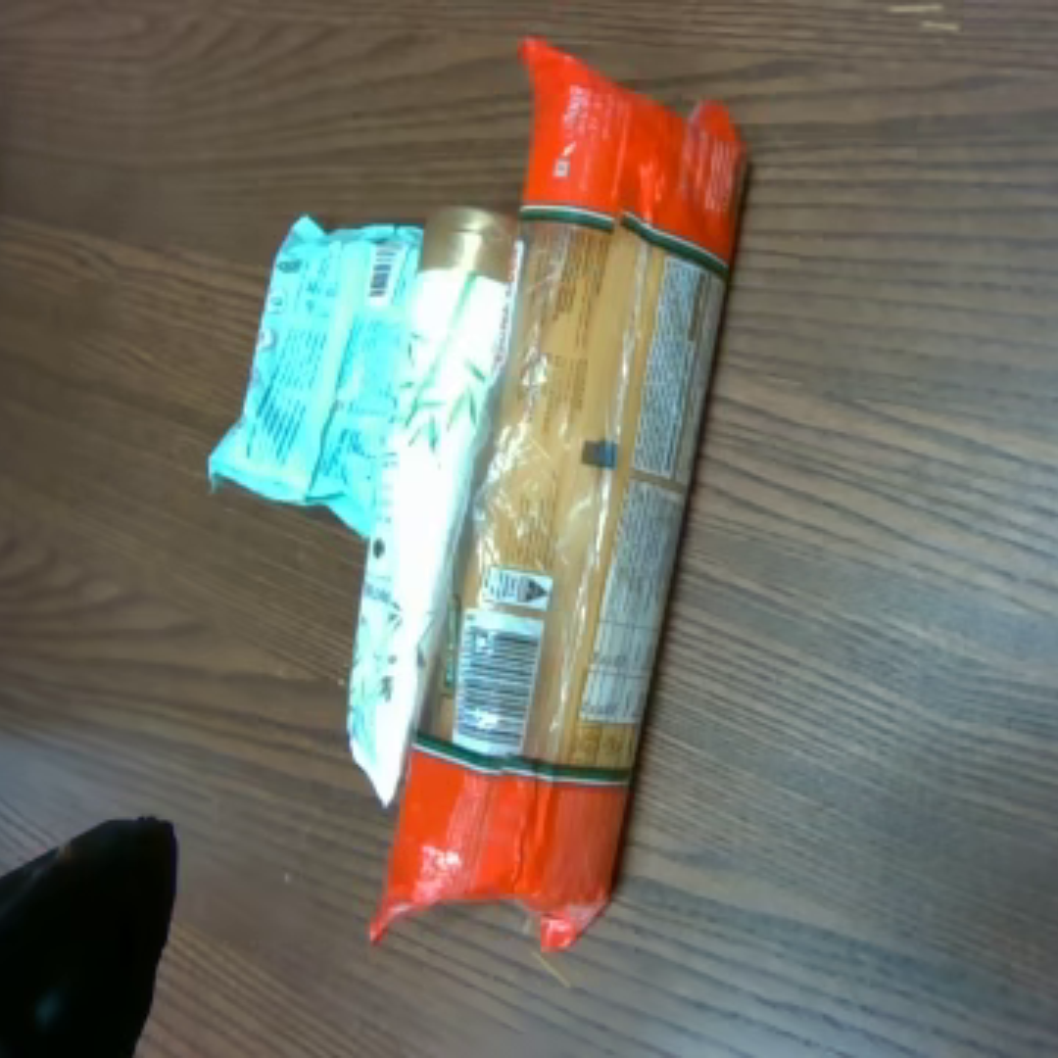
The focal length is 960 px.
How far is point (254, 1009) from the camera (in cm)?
39.1
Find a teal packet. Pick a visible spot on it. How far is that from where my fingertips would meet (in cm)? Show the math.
Where the fingertips would meet: pixel (624, 876), depth ≈ 9.5 cm
Teal packet: pixel (304, 442), depth ≈ 38.0 cm
Forward = object depth − fingertip depth = 38.0 − 9.5 = 28.5 cm
Right of the fingertips ≈ -12.8 cm
Down from the fingertips ≈ -6.8 cm
Distance = √(forward² + right² + down²) = √(28.5² + (-12.8)² + (-6.8)²) = 32.0 cm
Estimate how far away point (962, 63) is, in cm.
33.0
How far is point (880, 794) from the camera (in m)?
0.306
